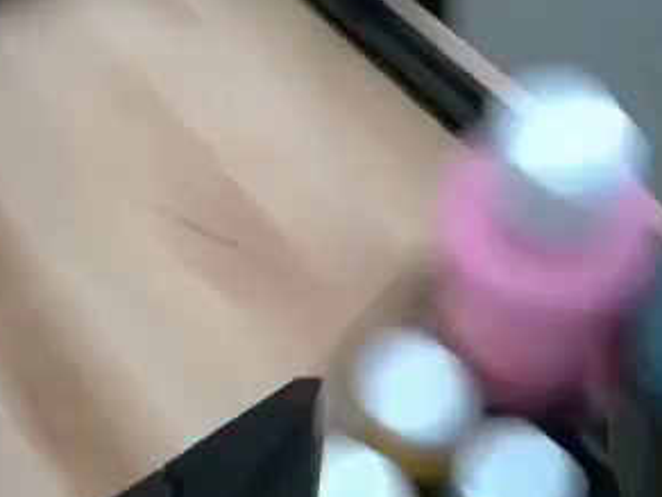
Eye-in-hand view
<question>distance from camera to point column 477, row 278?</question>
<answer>16.5 cm</answer>
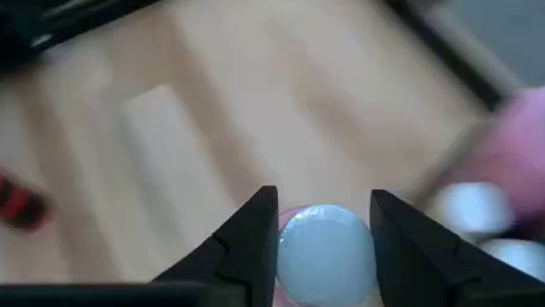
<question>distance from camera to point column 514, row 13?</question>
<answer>140.8 cm</answer>
